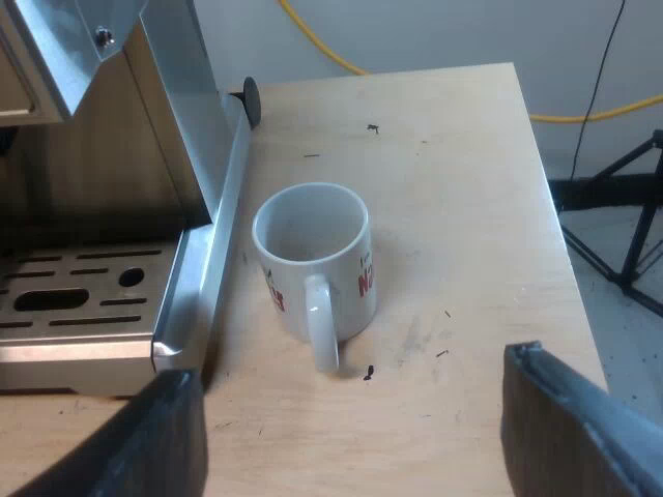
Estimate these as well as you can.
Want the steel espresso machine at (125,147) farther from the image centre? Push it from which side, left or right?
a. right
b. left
a
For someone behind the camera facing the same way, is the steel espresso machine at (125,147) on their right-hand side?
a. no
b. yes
a
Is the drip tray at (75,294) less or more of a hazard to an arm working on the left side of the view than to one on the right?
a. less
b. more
b
